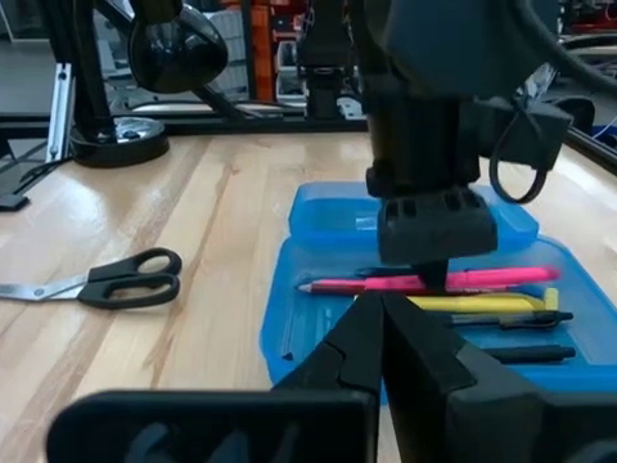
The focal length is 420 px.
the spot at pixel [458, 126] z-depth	9 inches
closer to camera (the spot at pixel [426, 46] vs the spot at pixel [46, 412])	The spot at pixel [426, 46]
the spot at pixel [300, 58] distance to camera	24 inches
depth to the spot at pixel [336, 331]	3 inches
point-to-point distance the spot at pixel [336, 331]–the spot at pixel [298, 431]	2 inches
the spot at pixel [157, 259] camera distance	14 inches
